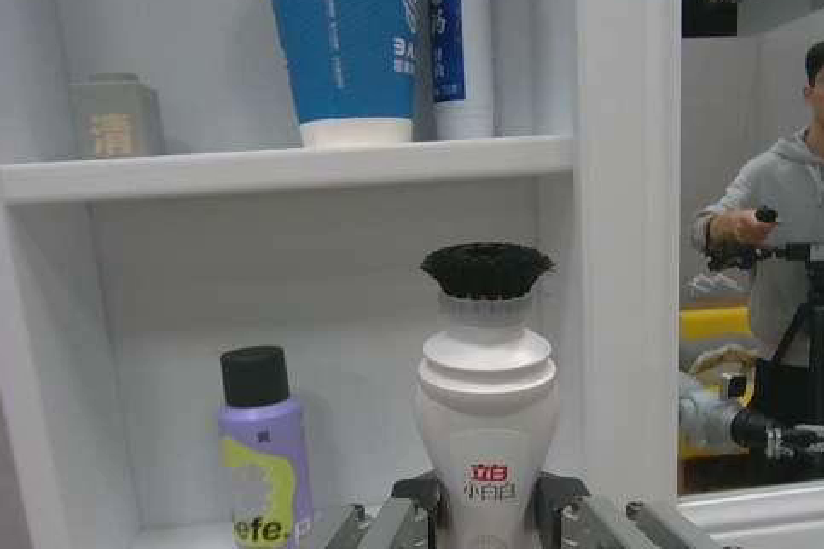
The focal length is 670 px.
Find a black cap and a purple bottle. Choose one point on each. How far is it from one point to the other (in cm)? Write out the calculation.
Black cap: at (255, 372), depth: about 30.2 cm
Purple bottle: at (263, 437), depth: about 30.6 cm
Difference in the image plane: about 3.0 cm
Depth difference = 30.6 - 30.2 = 0.4 cm
Distance = sqrt(difference in the image plane^2 + depth difference^2) = sqrt(3.0^2 + 0.4^2) = 3.0 cm
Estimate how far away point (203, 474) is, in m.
0.371
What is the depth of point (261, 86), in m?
0.335
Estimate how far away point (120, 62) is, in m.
0.324
